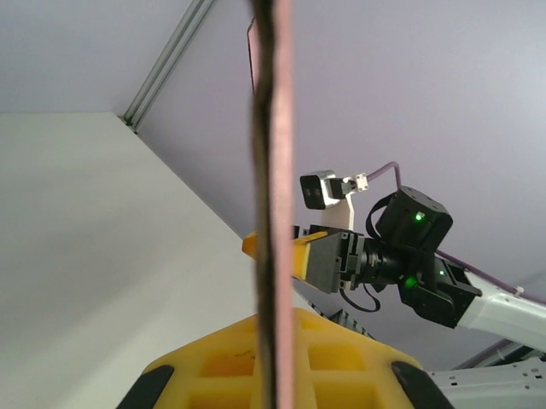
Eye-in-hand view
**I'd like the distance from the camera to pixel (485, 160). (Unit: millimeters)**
705 mm.

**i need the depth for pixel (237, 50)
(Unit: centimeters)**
77.3 cm.

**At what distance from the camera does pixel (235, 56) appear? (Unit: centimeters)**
77.8 cm.

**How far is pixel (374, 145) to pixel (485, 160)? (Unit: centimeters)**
23.3 cm.

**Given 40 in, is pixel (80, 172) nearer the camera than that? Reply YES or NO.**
YES.

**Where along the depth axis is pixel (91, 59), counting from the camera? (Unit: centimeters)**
64.2 cm.

